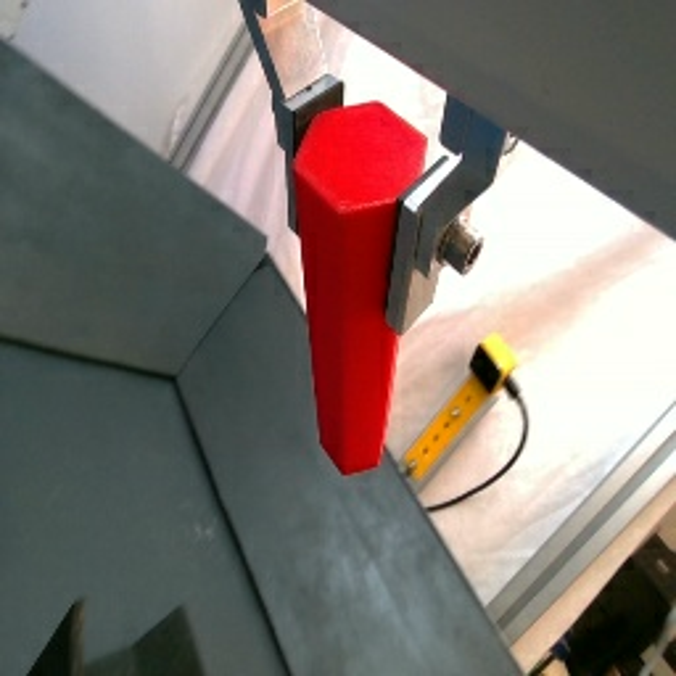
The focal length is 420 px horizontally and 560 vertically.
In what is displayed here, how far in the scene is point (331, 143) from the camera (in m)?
0.125

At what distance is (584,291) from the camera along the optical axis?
1.768ft

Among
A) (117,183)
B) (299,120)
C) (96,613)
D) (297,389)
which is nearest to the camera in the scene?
(299,120)

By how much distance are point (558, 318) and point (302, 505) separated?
382mm

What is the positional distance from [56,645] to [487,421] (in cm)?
51.2

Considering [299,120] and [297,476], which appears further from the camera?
[297,476]

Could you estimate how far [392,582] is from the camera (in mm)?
455

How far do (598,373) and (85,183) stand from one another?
0.629 m

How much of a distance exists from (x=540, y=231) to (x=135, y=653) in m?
0.598

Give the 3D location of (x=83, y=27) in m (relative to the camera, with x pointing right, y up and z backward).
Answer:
(-0.484, 0.461, -0.803)

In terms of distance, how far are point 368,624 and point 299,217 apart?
15.58 inches

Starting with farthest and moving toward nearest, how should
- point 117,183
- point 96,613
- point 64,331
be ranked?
point 117,183 > point 64,331 > point 96,613

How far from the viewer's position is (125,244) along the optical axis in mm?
490

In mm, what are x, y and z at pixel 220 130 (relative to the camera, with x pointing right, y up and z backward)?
(-252, 363, -949)

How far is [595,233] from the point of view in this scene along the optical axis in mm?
545

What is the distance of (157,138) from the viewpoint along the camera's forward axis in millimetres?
995

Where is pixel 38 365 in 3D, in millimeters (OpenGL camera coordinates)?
(-293, -19, -411)

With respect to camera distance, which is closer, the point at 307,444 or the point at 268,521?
the point at 268,521

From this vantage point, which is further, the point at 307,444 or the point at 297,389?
the point at 297,389

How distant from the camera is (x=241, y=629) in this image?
40.3 centimetres

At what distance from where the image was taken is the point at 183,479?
0.469 m

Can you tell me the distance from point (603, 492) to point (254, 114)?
2.665 ft

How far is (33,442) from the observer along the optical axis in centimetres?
35.9
